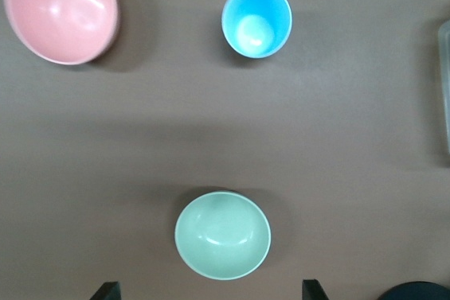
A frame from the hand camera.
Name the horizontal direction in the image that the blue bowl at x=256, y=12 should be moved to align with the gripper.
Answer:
left
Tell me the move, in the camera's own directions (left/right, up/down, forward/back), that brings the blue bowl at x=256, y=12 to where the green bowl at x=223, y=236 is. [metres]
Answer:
0.045 meters left, 0.304 meters down, 0.085 meters forward
